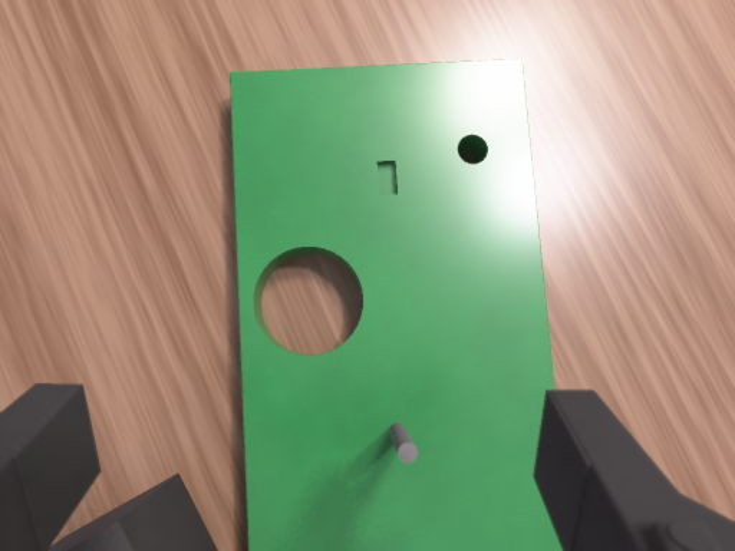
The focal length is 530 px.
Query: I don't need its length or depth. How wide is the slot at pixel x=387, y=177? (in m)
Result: Around 0.007 m.
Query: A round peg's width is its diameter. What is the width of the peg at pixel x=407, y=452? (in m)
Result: Around 0.006 m.
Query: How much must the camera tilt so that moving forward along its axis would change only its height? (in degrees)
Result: Around 6 deg.
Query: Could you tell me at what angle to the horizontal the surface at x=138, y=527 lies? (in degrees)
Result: Around 90 deg.
